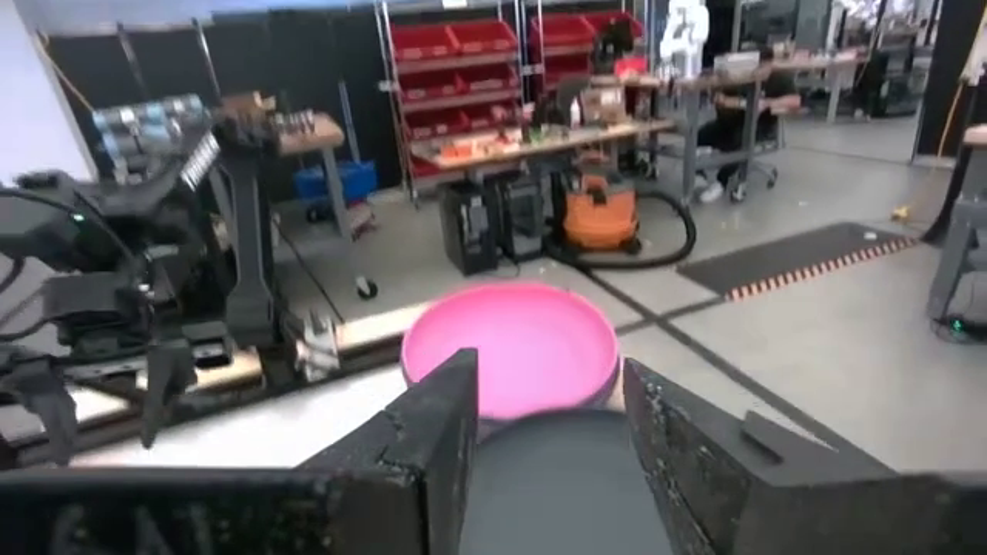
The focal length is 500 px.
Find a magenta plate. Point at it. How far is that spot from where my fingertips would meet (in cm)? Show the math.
Where the fingertips would meet: at (544, 365), depth: about 10.9 cm
Magenta plate: at (517, 358), depth: about 48.1 cm
Ahead = object depth - fingertip depth = 48.1 - 10.9 = 37.2 cm
Right of the fingertips: about 1.1 cm
Down from the fingertips: about 5.7 cm
Straight-line distance = sqrt(ahead^2 + right^2 + down^2) = sqrt(37.2^2 + 1.1^2 + 5.7^2) = 37.7 cm
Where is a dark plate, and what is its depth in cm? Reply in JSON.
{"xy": [549, 461], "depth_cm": 35.5}
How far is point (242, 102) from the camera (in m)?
3.041
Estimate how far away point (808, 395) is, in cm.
180.8
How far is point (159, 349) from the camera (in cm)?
40.8
